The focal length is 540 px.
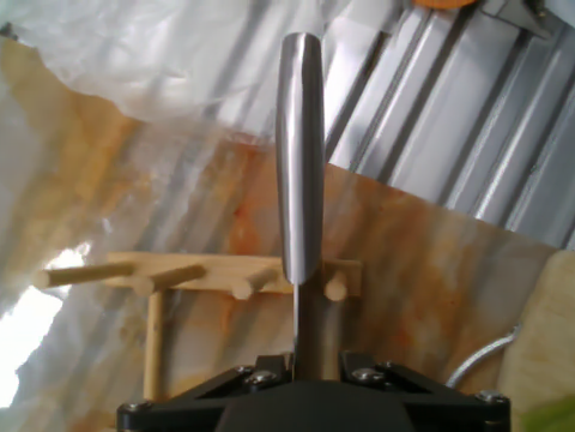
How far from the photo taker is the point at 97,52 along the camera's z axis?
274 millimetres

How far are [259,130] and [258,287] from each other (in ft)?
0.397

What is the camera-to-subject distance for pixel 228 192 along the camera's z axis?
34.6 cm

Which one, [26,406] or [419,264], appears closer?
[419,264]

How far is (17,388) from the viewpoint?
0.360m

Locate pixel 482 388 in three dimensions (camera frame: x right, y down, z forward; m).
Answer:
(0.119, 0.105, 0.324)

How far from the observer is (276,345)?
0.341 m

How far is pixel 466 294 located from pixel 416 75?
0.463ft

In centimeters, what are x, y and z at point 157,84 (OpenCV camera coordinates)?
(-6.9, -7.0, 29.3)

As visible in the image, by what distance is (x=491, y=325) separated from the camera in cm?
32.7

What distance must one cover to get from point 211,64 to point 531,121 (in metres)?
0.204

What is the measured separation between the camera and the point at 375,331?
1.099 feet

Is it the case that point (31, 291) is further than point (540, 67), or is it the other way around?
point (31, 291)

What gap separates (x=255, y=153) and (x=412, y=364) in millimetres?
164

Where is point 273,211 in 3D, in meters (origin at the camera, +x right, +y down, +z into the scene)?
(-0.009, -0.003, 0.343)

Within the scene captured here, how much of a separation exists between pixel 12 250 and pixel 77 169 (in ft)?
0.216

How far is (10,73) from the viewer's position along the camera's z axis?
0.359m

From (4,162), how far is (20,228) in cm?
4.3

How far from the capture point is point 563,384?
0.305 m

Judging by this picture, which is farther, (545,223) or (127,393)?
(127,393)

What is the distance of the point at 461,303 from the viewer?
0.329 m
